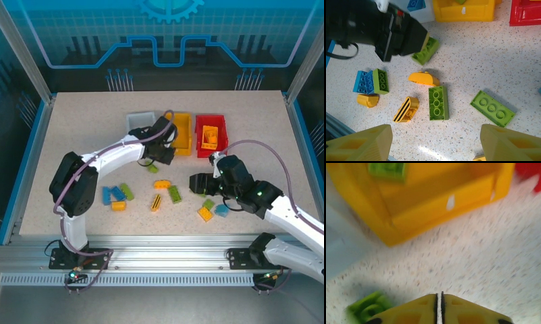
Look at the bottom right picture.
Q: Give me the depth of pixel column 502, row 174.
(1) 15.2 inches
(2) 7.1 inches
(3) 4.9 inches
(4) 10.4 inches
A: 3
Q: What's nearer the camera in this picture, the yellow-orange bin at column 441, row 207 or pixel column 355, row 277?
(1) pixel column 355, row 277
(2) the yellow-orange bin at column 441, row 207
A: 2
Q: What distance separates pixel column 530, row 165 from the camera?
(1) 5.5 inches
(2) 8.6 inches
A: 1
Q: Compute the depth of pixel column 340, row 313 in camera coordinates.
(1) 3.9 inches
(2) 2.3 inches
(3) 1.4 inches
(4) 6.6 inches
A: 4
